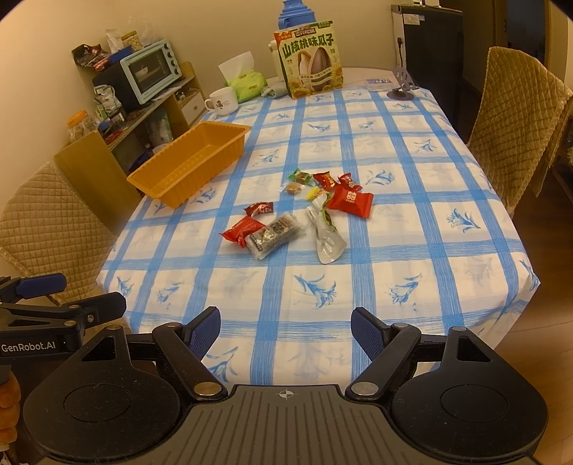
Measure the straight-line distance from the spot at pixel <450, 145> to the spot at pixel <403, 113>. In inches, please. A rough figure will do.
approx 7 inches

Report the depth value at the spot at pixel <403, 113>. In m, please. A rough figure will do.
The depth is 0.60 metres.

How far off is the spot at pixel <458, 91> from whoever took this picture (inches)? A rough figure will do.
That's 36 inches.

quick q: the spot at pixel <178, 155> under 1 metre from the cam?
Yes.

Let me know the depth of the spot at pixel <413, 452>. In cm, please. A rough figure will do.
It's about 3 centimetres away.

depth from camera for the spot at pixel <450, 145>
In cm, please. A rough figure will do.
48 centimetres from the camera.

